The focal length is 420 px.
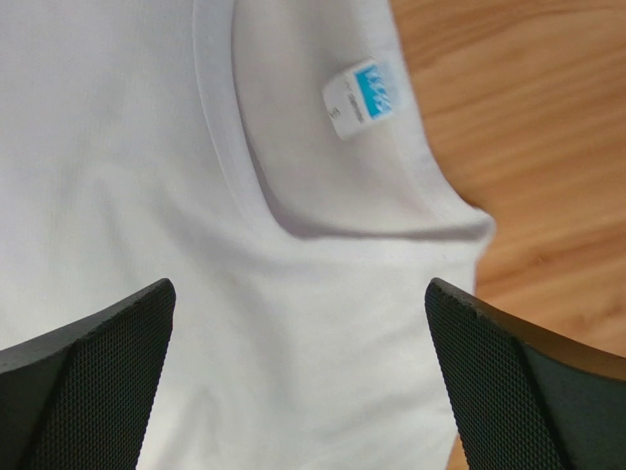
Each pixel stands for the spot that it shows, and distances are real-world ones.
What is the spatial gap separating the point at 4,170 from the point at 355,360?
203 mm

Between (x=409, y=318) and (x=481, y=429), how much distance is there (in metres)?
0.138

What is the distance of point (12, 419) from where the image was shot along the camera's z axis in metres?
0.065

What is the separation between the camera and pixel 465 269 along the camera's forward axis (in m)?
0.231

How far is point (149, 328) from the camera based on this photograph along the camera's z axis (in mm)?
121

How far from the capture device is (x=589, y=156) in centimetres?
21.1

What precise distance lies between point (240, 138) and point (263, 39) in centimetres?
4.2

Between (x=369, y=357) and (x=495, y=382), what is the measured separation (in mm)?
160

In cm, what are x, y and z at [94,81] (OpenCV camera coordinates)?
(-9.0, -6.3, 16.9)

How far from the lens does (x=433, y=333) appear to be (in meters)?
0.141

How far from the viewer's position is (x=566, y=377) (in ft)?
0.229

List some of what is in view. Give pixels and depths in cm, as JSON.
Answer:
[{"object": "light-blue neck label", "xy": [362, 97], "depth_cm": 18.5}]

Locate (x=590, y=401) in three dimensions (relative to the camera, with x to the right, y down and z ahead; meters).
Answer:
(0.042, 0.025, 0.064)

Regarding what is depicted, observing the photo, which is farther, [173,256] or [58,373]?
[173,256]

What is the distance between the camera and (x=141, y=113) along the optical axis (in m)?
0.176

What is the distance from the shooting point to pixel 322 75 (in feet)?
0.587

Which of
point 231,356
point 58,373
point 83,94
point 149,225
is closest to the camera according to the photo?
point 58,373

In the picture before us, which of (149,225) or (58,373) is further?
(149,225)
